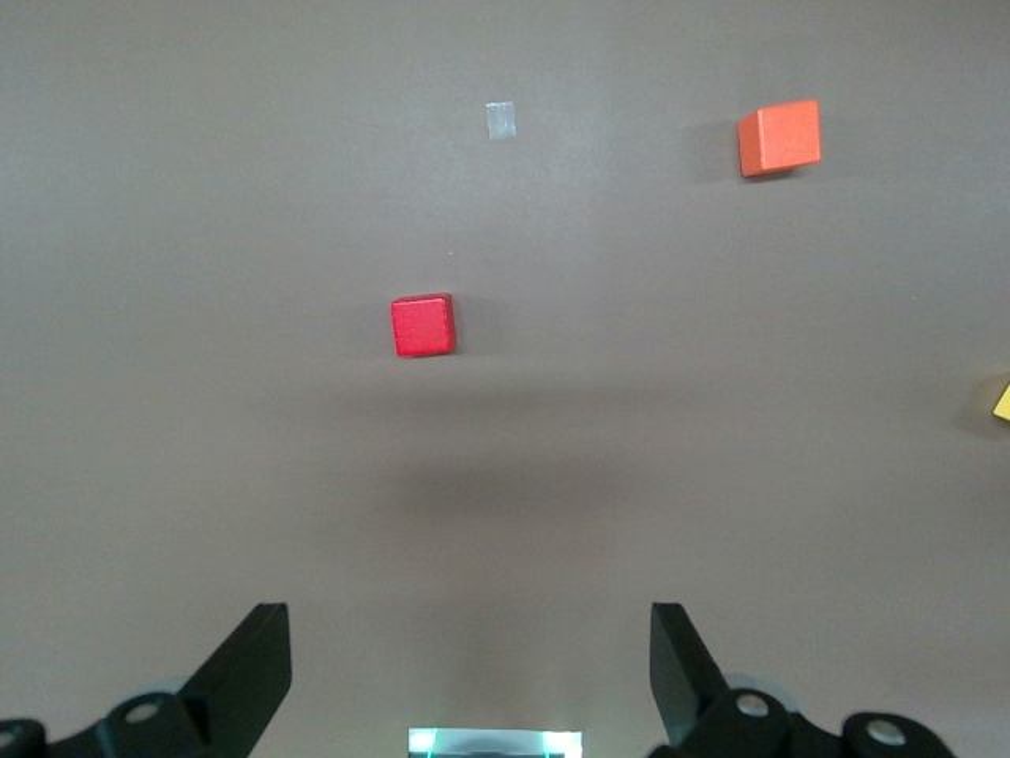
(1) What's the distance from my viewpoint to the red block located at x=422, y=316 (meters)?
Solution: 0.534 m
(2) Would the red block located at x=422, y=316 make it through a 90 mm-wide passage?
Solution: Yes
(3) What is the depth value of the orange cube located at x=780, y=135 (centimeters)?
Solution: 50.7 cm
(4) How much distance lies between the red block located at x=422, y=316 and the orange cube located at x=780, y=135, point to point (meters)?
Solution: 0.338 m
